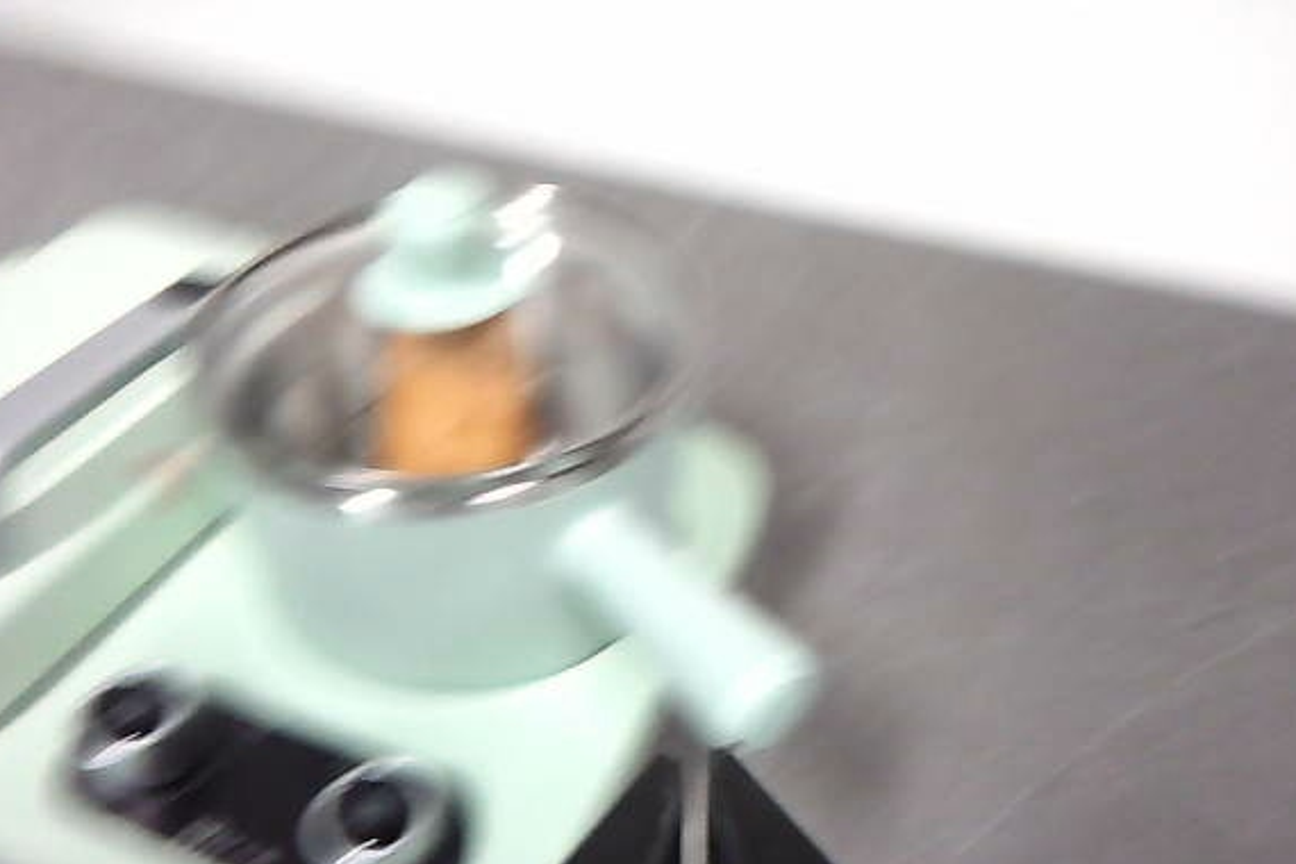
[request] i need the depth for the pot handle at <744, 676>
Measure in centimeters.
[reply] Roughly 27 centimeters.
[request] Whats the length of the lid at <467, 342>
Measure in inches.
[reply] Roughly 6 inches.
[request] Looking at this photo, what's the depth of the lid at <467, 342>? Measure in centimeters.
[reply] Roughly 32 centimeters.
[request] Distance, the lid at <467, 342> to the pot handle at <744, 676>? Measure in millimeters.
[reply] Roughly 138 millimeters.
